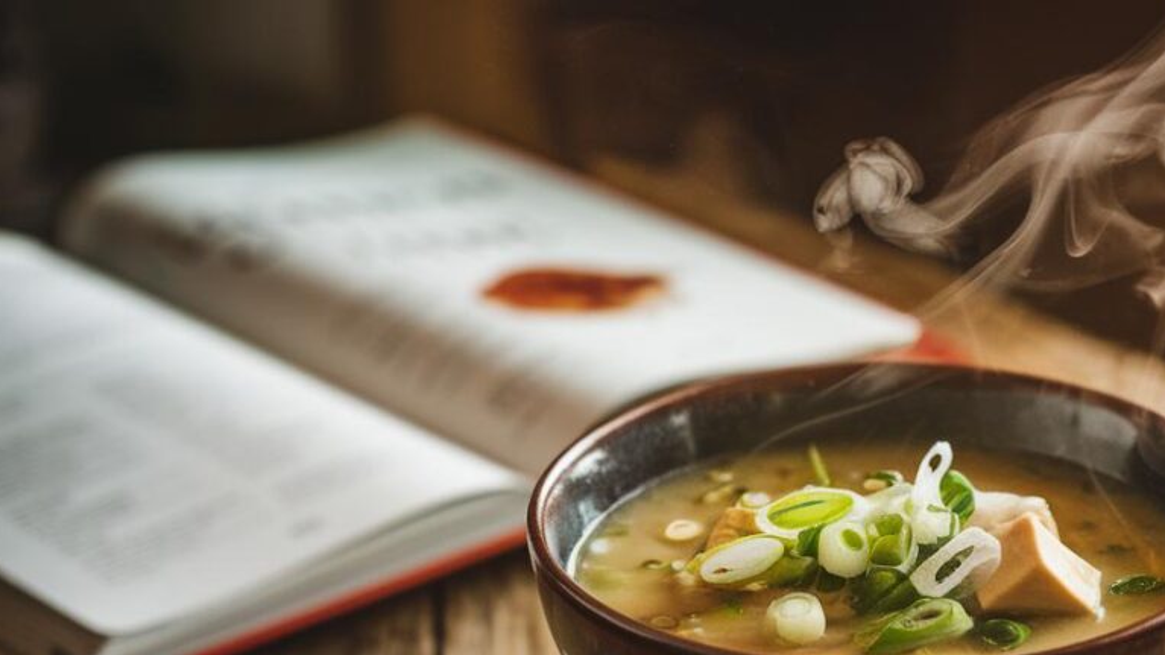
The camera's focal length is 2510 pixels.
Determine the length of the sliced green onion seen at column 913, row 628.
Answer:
0.8 in
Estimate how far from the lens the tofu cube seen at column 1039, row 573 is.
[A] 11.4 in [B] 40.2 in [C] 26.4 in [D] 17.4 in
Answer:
D
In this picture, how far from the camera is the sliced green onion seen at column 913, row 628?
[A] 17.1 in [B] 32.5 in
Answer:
A
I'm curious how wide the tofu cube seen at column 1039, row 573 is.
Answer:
0.8 in
